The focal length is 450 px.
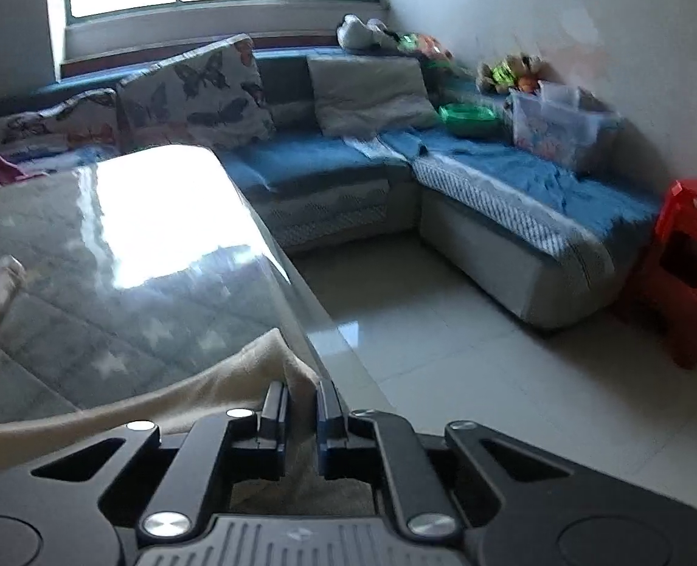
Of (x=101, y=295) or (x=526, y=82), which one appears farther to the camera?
(x=526, y=82)

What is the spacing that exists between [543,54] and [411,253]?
124.6 cm

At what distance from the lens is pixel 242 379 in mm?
163

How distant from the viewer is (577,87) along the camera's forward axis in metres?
1.647

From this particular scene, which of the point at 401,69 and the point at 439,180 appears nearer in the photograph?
the point at 439,180

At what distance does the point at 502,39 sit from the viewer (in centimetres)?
208.1

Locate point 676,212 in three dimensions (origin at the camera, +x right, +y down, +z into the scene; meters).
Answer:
(1.092, -0.230, 1.188)

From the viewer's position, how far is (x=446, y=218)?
1.637 meters

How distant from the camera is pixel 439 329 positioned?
1430 millimetres

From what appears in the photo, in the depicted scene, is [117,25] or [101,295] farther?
[117,25]

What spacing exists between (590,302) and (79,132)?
205.6 centimetres

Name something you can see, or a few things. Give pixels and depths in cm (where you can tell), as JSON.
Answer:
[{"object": "red plastic stool", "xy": [689, 264], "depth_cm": 123.7}, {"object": "blue corner sofa", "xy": [360, 161], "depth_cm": 166.4}, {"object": "sleeve cuff", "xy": [275, 355]}]

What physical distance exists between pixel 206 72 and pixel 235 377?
1950 mm

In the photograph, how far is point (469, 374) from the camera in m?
1.261

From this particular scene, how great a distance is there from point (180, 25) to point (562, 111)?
2.163 m

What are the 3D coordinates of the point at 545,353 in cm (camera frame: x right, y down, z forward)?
(63.3, 22.2, 133.7)

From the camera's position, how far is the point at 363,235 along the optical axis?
69.43 inches

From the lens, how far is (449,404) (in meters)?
1.162
